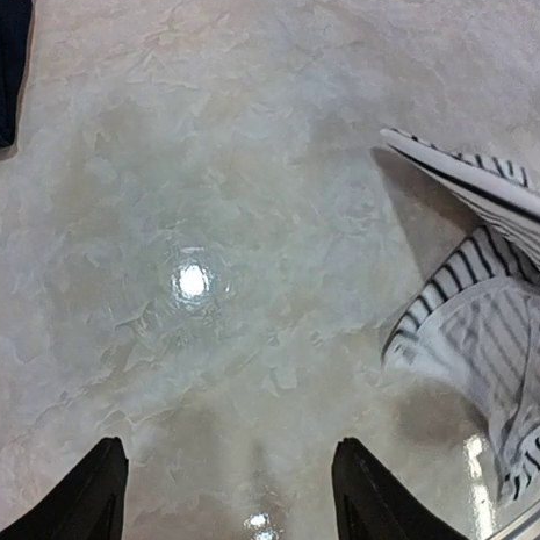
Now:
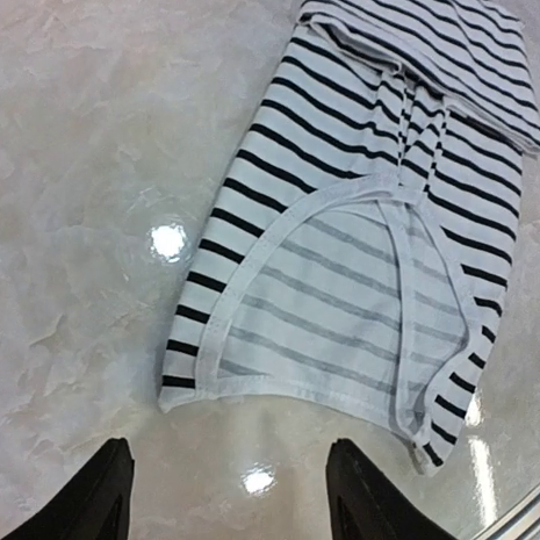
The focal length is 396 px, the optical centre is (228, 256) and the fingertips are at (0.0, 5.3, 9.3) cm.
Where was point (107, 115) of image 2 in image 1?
[197, 144]
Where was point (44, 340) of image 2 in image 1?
[130, 322]
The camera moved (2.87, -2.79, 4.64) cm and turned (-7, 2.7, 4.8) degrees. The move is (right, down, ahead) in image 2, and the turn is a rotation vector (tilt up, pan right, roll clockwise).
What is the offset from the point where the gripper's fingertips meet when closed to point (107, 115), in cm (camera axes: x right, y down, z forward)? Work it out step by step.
Same point in image 1: (197, 144)
Lens distortion: too large to triangulate
Depth ≈ 21.3 cm
Right of the camera ≈ -7.0 cm
Down from the camera ≈ -8.2 cm
From the fingertips = (right, down, depth) - fingertips = (-7.0, -8.2, 21.3) - (0.0, 5.3, 9.3) = (-7.0, -13.5, 12.0) cm
Is that point where the fingertips would close? no
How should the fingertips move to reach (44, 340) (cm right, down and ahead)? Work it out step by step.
Same point in image 1: (130, 322)
Lens distortion: too large to triangulate
Depth ≈ 19.4 cm
Right of the camera ≈ -9.9 cm
Down from the camera ≈ 4.6 cm
From the fingertips = (right, down, depth) - fingertips = (-9.9, 4.6, 19.4) - (0.0, 5.3, 9.3) = (-9.9, -0.7, 10.1) cm
Is that point where the fingertips would close? no
